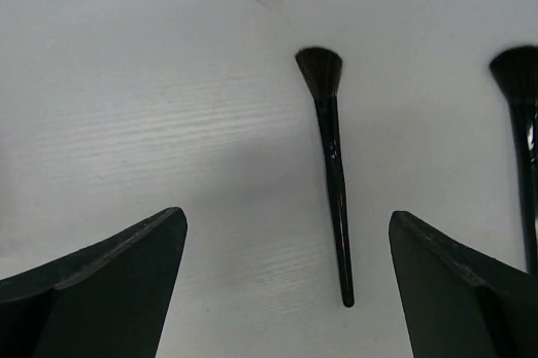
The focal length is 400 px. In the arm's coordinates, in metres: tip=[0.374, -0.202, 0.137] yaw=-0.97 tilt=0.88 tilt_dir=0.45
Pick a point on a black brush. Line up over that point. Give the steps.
Black brush: pixel (318, 63)
Where the gripper would land: (262, 194)
Offset right in the image ≈ 0.034 m
Offset up in the image ≈ 0.083 m
Image right, in the arm's axes = (cos(yaw), sin(yaw)) = (cos(-0.97), sin(-0.97)) = (0.565, -0.825)
Image up, in the arm's axes = (-sin(yaw), cos(yaw)) = (0.825, 0.565)
Move = offset right · image right + offset up · image up = 0.034 · (0.565, -0.825) + 0.083 · (0.825, 0.565) = (0.088, 0.019) m
New position = tip + move = (0.374, -0.202) + (0.088, 0.019) = (0.462, -0.183) m
Length of the move = √(0.088² + 0.019²) = 0.090 m
Lined up before moving (within 0.02 m)? 0.090 ≥ 0.02, so no
